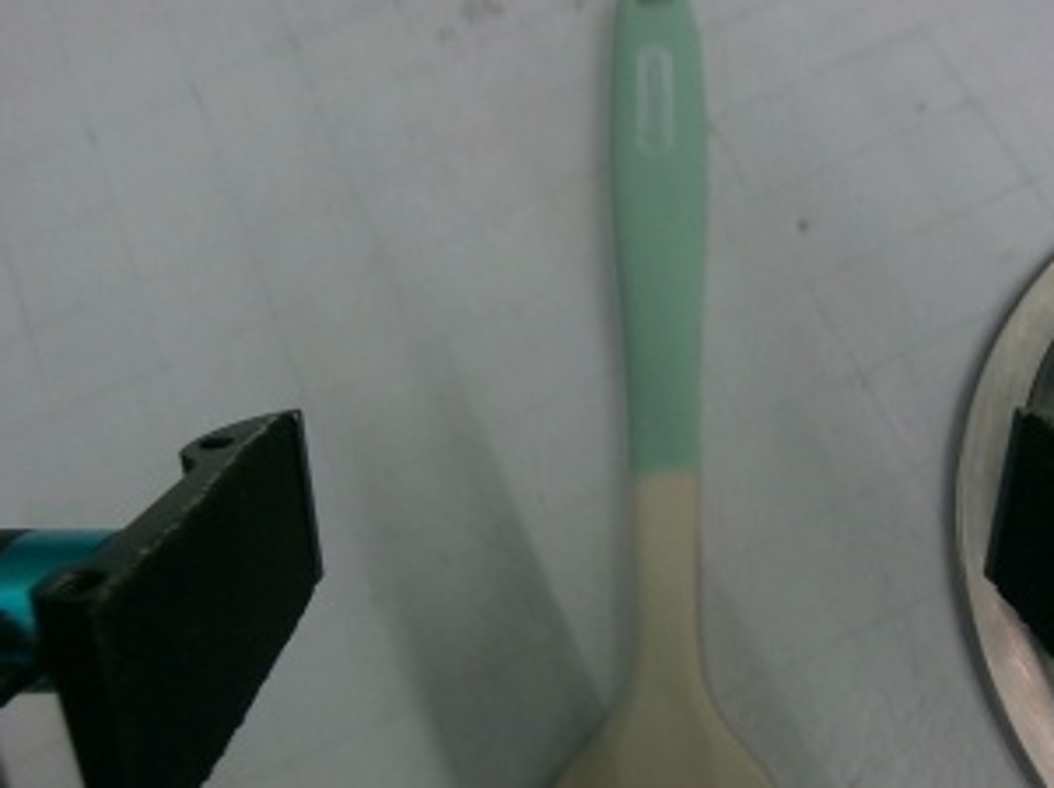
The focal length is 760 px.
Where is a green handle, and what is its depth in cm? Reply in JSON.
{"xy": [656, 54], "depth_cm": 15.5}
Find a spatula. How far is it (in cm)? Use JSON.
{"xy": [667, 775], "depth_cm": 12.1}
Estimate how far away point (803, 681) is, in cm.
12.4
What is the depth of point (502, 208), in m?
0.151
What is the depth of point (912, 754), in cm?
12.0
